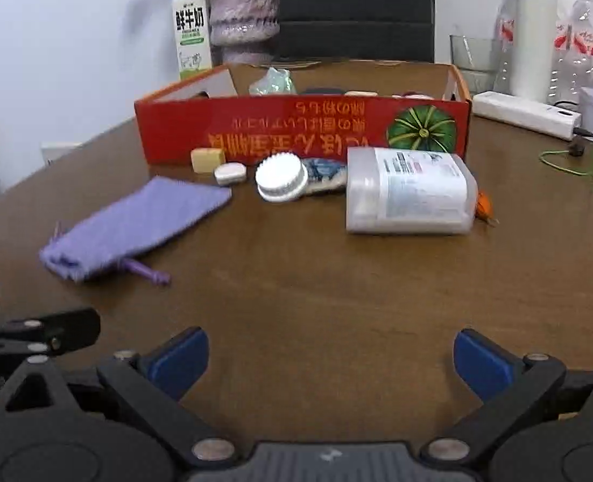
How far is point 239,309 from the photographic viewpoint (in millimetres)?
210

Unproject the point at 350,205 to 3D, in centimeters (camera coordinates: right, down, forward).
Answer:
(3.3, -2.2, 24.6)

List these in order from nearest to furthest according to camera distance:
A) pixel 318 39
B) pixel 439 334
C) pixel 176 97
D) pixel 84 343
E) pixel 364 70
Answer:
pixel 84 343
pixel 439 334
pixel 176 97
pixel 364 70
pixel 318 39

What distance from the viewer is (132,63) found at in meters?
0.868

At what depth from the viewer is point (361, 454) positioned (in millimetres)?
55

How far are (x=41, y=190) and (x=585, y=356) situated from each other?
51.9cm

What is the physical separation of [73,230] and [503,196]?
350 millimetres

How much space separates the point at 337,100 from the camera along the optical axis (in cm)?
31.6

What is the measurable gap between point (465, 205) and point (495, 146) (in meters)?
0.215

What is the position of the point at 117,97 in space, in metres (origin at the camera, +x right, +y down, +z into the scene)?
(-0.480, -0.374, 0.938)

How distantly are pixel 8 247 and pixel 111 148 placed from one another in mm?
232

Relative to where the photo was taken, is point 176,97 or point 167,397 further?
point 176,97

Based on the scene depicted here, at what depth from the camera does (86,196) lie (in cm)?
36.2

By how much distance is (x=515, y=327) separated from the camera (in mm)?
178

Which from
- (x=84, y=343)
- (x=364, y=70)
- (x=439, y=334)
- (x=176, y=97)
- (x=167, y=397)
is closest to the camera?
(x=167, y=397)

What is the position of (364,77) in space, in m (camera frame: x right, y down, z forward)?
(0.088, -0.220, 0.502)

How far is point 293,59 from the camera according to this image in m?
0.620

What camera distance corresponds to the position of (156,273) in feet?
0.767

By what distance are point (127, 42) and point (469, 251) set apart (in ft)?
3.105

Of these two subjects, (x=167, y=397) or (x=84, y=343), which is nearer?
(x=167, y=397)

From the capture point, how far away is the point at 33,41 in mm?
944

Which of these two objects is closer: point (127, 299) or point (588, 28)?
point (127, 299)

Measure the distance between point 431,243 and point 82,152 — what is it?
481mm
